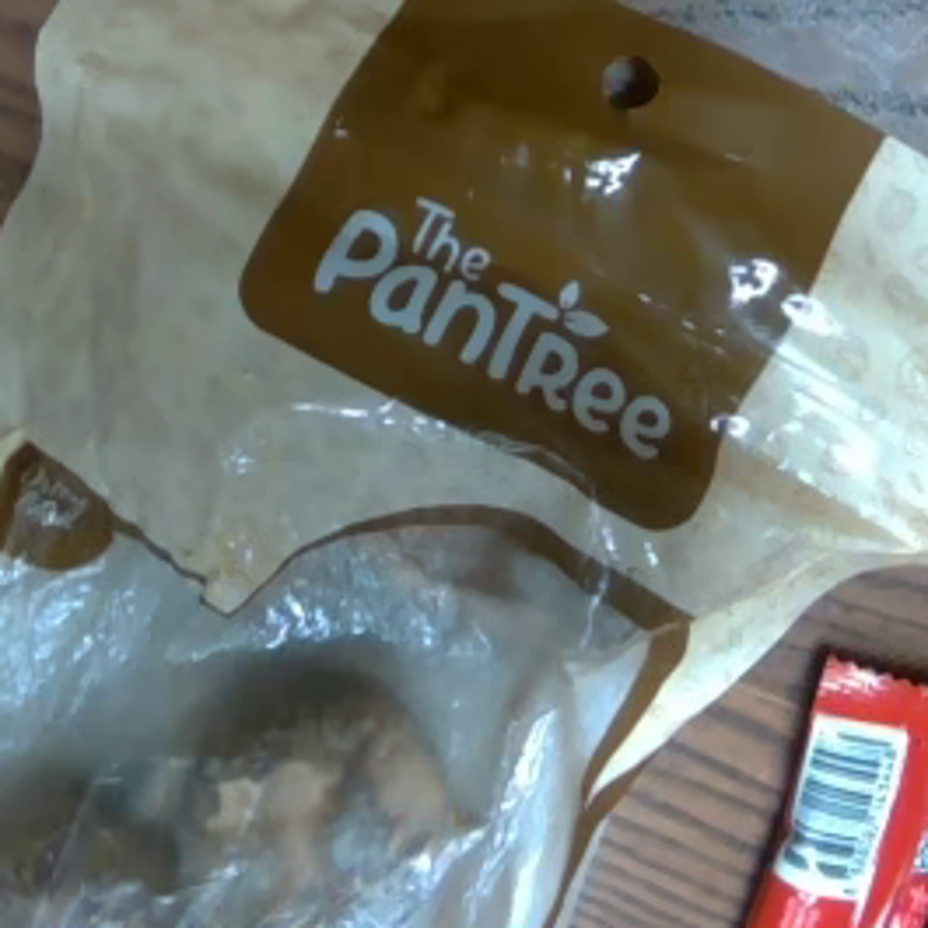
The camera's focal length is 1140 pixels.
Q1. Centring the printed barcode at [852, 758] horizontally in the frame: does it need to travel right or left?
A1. left

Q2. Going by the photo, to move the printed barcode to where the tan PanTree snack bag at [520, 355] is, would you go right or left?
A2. left

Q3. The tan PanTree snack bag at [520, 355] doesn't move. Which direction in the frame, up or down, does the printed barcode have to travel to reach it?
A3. up

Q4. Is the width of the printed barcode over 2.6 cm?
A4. no

